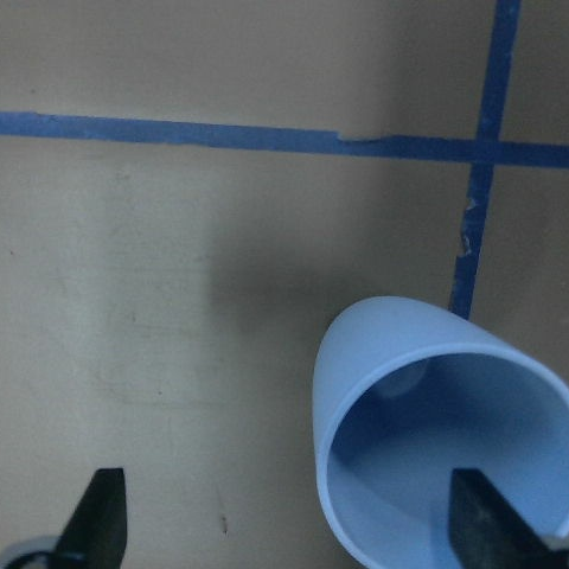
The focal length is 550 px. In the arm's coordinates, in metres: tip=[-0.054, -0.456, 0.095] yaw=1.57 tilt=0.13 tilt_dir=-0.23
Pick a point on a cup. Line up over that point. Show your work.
Cup: pixel (421, 396)
Going straight down, the gripper lands at: (273, 357)
Gap right in the picture: about 0.068 m
Gap up in the picture: about -0.016 m
Picture right, in the arm's axes = (cos(yaw), sin(yaw)) = (cos(1.57), sin(1.57)) = (0.001, 1.000)
Picture up, in the arm's axes = (-sin(yaw), cos(yaw)) = (-1.000, 0.001)
Move = gap right * picture right + gap up * picture up = 0.068 * (0.001, 1.000) + (-0.016) * (-1.000, 0.001) = (0.016, 0.068) m
New position = tip + move = (-0.054, -0.456) + (0.016, 0.068) = (-0.038, -0.388) m
Distance to move = sqrt(0.016^2 + 0.068^2) = 0.070 m
Lined up before the move (within 0.02 m)? 0.070 >= 0.02, so no
